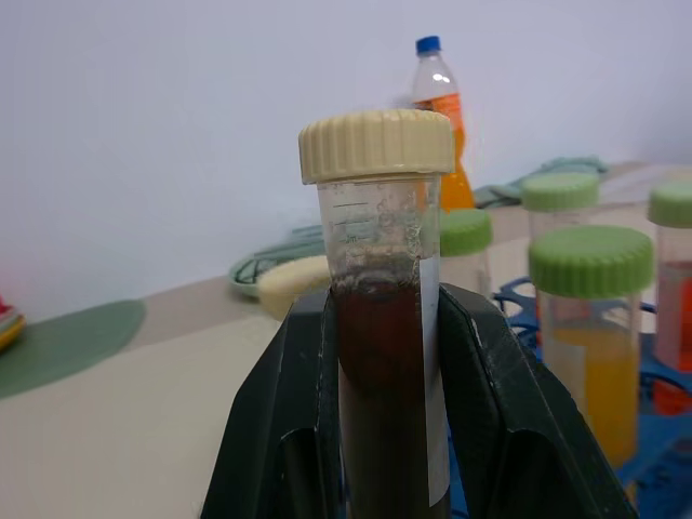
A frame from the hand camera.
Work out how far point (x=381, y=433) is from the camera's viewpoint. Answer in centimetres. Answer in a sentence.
The distance from the camera to point (x=381, y=433) is 8.9cm.
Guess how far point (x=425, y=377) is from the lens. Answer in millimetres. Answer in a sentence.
In camera coordinates, point (x=425, y=377) has a depth of 88mm.
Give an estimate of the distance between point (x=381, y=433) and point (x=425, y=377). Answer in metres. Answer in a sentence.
The 3D distance between point (x=381, y=433) and point (x=425, y=377) comes to 0.015m.
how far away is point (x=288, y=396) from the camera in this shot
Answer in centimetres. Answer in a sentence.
The range from the camera to point (x=288, y=396) is 6.2cm.
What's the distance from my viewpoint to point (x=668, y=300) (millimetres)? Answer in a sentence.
The depth of point (x=668, y=300) is 169mm.
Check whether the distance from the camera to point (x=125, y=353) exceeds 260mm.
Yes.
